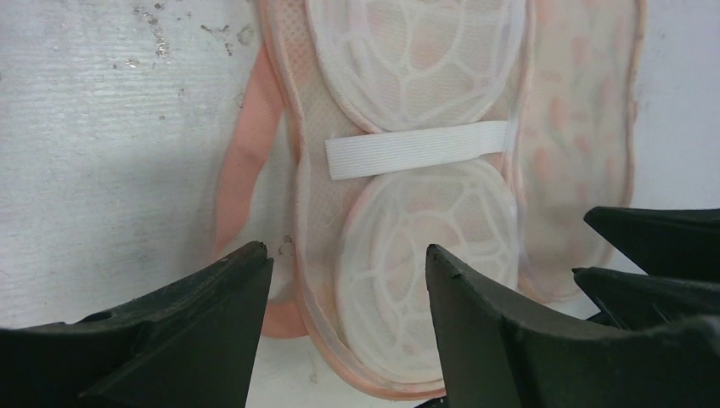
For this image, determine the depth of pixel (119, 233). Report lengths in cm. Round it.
About 17 cm
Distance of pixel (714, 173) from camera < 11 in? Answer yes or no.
No
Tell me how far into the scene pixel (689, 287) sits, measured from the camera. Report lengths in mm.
About 188 mm
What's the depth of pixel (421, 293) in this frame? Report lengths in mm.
About 261 mm
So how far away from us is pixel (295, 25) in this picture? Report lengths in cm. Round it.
About 19 cm
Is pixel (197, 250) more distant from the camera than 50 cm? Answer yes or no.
No
